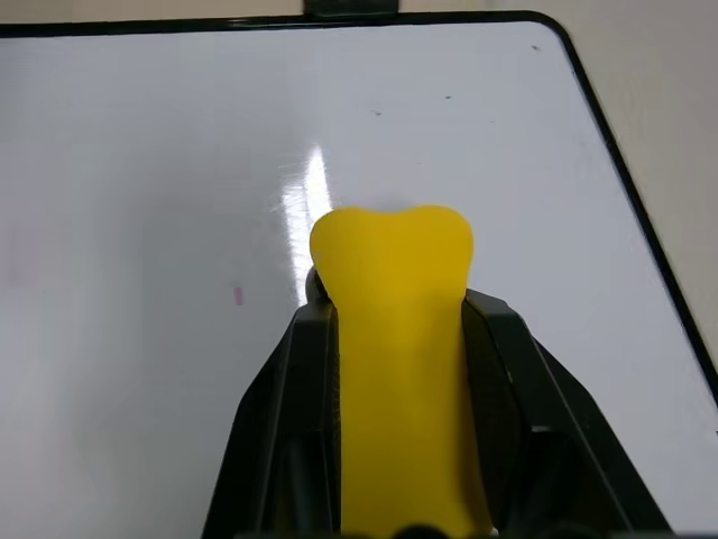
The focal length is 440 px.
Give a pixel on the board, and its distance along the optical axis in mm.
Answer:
(147, 147), 117 mm

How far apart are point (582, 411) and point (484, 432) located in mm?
18

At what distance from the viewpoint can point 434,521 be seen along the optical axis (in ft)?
0.256

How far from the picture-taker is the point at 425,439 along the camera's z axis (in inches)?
3.25

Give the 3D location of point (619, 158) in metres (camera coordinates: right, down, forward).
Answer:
(0.079, -0.033, 0.129)

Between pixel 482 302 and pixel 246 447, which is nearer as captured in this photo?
pixel 246 447

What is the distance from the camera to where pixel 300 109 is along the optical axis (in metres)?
0.125

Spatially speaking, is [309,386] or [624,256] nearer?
[309,386]

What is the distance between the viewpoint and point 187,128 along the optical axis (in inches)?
4.70

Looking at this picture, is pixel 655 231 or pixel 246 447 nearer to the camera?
pixel 246 447

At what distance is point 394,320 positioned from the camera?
0.093 meters

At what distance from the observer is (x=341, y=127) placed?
12.5cm

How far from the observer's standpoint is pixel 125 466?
9.2 cm

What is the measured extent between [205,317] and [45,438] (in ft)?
0.133

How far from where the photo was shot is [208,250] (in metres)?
0.111

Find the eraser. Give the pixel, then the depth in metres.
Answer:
(392, 258), 0.098 metres

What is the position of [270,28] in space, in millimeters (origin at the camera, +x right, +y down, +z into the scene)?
(-25, -72, 131)

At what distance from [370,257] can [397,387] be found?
29 millimetres
